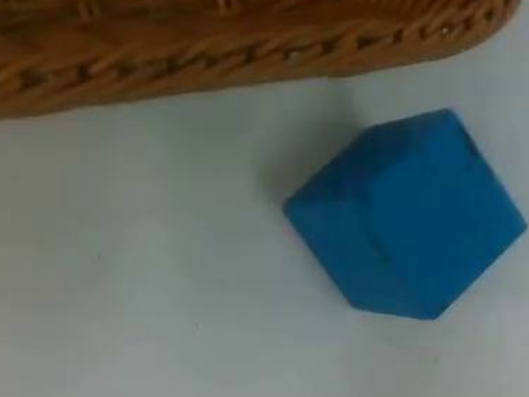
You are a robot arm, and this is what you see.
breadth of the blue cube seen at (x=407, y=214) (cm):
6.5
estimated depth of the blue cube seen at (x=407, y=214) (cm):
26.8
